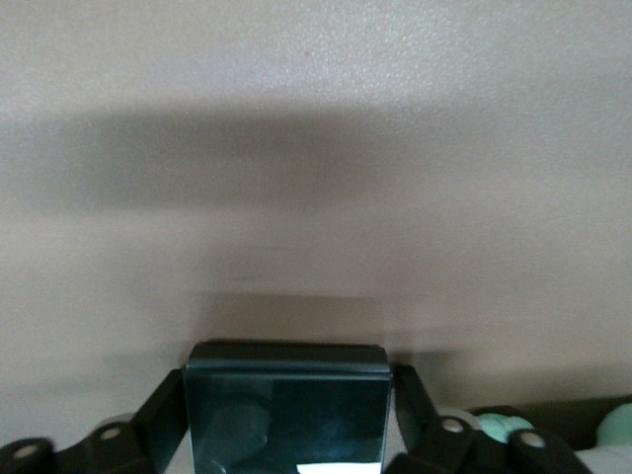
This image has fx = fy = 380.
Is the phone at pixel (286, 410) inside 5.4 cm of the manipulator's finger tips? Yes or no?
yes
